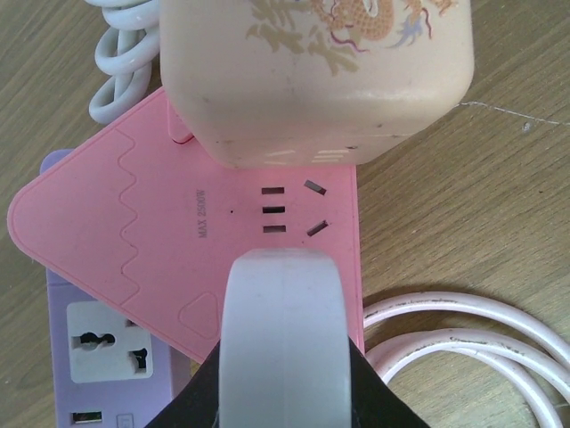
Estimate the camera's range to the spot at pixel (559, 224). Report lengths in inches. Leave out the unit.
5

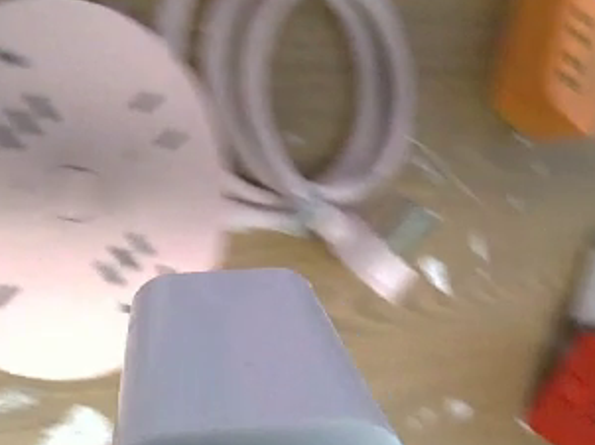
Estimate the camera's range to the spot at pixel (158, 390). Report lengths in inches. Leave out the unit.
3

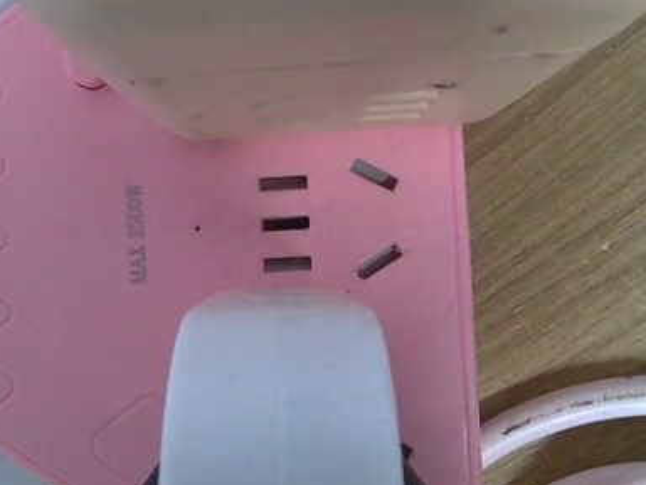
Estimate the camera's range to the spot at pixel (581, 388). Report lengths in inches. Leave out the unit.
5

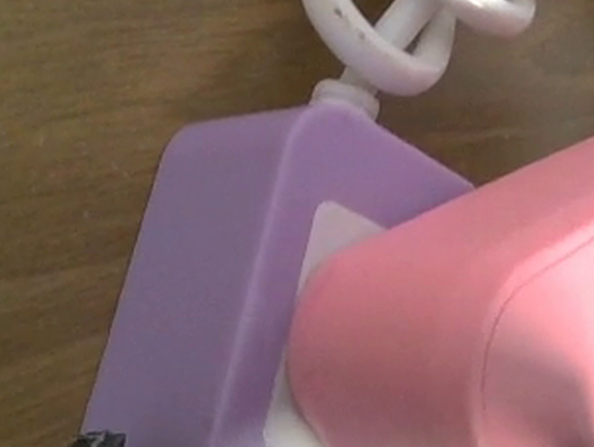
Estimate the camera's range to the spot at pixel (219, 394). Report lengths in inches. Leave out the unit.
4

